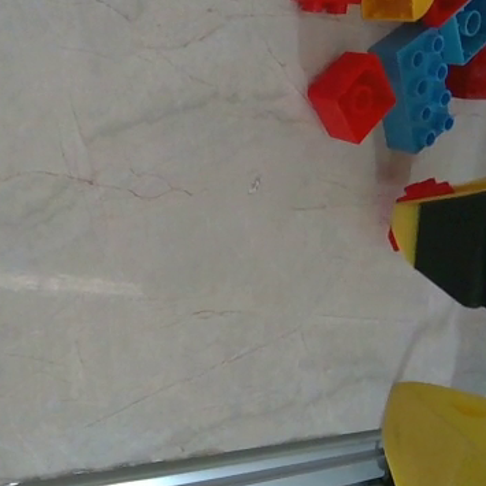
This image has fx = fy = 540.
> Of two statements, 'the blue lego at x=470, y=28 is left of the centre' and 'the blue lego at x=470, y=28 is right of the centre', which is false, the second or the first?
the first
> With the least rotation, the arm should get the blue lego at x=470, y=28 off the edge of the image. Should the camera yaw right or left?
left
